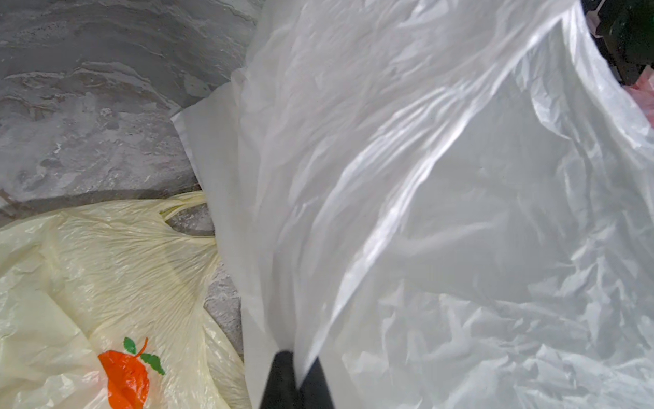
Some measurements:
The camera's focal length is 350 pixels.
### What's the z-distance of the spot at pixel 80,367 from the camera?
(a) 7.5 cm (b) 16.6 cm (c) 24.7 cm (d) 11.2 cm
c

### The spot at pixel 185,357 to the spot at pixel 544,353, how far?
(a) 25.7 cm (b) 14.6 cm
a

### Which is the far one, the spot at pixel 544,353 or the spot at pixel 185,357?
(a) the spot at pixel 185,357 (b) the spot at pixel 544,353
a

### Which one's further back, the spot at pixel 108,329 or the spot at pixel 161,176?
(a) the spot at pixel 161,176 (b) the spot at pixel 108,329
a

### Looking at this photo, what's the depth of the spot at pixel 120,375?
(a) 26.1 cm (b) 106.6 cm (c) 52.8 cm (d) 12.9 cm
a

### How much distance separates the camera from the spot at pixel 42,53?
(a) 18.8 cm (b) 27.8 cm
b

